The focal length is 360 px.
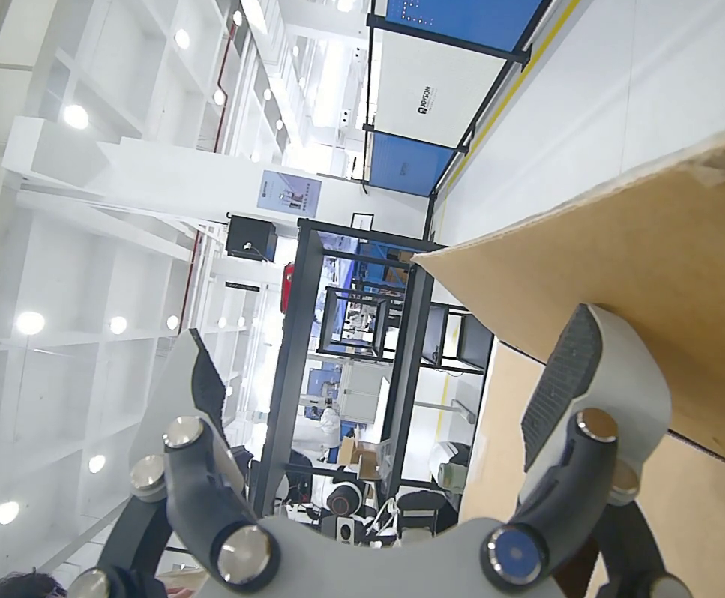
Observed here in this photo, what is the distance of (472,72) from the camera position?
2597 millimetres

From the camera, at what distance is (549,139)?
1851 mm

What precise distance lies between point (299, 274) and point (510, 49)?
96.30 inches

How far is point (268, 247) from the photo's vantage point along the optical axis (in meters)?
4.356

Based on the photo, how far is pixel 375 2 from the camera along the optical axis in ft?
7.414

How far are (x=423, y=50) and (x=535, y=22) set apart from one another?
2.576ft

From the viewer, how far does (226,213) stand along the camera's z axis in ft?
13.829

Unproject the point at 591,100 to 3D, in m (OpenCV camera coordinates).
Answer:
(1.024, -0.887, 1.499)

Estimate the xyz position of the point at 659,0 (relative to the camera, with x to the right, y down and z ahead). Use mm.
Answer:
(1068, -1089, 1119)

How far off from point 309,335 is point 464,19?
232.8cm

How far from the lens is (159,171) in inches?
161.85

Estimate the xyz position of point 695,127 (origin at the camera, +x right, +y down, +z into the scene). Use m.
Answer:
(0.964, -0.496, 0.919)

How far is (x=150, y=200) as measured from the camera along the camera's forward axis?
4.168 m

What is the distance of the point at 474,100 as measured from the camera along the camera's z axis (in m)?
2.882

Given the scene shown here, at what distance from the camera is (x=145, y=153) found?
13.340 feet
